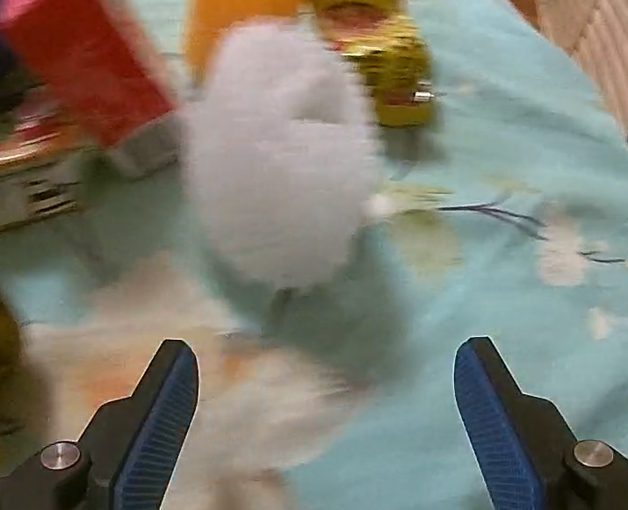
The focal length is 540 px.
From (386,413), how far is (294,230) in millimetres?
65

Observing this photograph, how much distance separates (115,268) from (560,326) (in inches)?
6.73

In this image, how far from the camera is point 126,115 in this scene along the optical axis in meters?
0.182

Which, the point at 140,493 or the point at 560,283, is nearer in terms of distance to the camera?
the point at 140,493

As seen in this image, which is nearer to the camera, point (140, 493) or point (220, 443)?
point (140, 493)

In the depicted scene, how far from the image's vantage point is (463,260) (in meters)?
0.221

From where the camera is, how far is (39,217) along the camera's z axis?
188 millimetres

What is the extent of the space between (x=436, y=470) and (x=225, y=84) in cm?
13.2

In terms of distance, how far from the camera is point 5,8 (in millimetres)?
141

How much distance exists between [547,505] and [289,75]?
0.133m

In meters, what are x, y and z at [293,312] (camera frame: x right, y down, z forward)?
(-0.007, 0.020, 0.189)

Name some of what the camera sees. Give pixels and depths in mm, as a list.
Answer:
- white puff (279, 160): 153 mm
- bench (494, 313): 206 mm
- red box (86, 46): 156 mm
- flatter carton (20, 173): 173 mm

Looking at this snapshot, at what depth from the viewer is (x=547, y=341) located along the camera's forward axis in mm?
201

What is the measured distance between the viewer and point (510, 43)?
0.343 metres

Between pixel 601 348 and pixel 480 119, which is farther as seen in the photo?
pixel 480 119

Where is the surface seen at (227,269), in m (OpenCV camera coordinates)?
(-0.031, 0.005, 0.196)

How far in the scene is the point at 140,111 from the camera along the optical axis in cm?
18.3

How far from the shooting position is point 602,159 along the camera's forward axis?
0.933 ft
